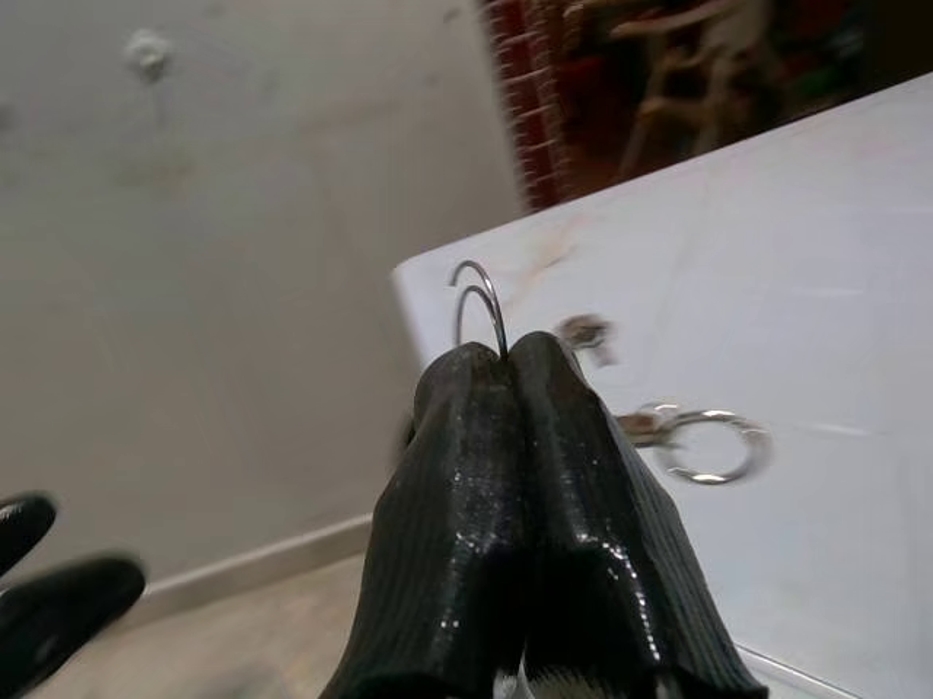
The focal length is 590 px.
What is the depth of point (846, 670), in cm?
16.8
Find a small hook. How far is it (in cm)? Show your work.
Position in the image: (147, 54)
Opposite edges: (132, 71), (165, 38)
Apparent span = sqrt((165 - 132)**2 + (71 - 38)**2) = 47 px
Actual span ~ 6.6 cm
Depth = focal length * actual span / apparent span = 590 * 6.6 / 47 = 82.9 cm
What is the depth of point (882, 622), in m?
0.176
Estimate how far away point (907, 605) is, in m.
0.178
